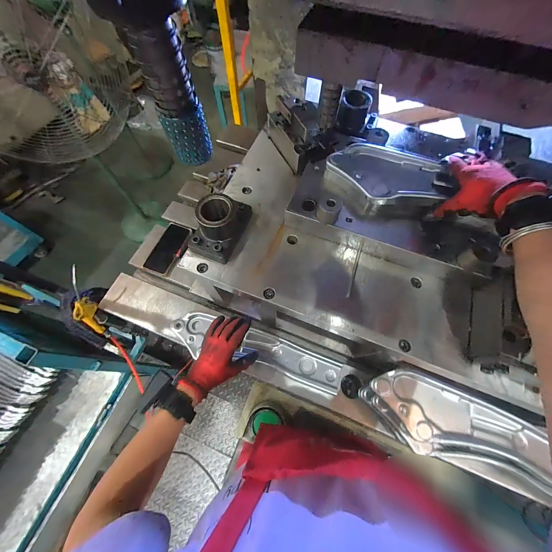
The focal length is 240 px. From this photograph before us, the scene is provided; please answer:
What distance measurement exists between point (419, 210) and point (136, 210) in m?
2.05

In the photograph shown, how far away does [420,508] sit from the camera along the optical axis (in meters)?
0.20

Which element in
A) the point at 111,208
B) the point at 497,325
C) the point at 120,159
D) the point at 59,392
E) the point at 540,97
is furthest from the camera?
the point at 111,208

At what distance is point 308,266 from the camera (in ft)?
1.45

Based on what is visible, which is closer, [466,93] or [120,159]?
[466,93]

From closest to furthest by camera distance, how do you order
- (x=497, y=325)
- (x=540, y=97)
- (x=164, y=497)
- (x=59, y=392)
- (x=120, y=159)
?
(x=540, y=97), (x=497, y=325), (x=164, y=497), (x=59, y=392), (x=120, y=159)

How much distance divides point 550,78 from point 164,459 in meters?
0.60

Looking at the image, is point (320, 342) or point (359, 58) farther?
point (320, 342)

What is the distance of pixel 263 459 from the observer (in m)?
0.26

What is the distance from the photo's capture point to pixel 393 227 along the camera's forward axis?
458 mm

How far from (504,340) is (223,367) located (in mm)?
457

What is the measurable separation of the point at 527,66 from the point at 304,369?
55.5 centimetres

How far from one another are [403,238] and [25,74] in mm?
1806

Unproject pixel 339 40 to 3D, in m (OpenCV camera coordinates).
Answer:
(0.054, -0.201, 0.201)

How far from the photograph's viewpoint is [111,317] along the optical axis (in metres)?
0.66

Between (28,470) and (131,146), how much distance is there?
181.4 cm

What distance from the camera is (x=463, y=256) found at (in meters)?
0.39

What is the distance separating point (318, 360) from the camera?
0.59 metres

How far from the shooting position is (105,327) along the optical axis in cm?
68.2

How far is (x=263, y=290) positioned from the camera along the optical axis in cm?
42.6

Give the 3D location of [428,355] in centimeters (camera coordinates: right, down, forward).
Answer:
(25.7, 13.4, 39.8)

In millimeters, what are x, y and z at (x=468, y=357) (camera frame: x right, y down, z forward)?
(311, 131, 382)

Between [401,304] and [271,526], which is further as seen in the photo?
[401,304]
